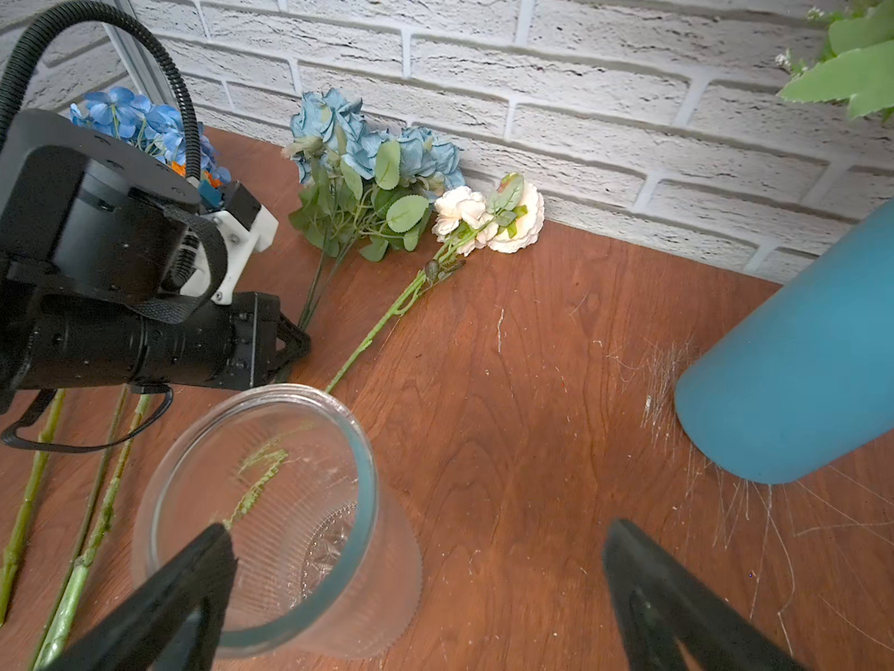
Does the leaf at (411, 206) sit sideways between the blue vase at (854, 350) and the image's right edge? No.
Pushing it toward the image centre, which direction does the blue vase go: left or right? Left.
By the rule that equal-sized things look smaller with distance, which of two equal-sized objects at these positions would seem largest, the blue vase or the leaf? The blue vase.
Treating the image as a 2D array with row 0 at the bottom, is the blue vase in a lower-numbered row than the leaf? Yes.
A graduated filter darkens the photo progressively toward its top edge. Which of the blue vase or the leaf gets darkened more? The leaf.
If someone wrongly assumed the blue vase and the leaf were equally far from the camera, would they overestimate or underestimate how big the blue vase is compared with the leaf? Overestimate.
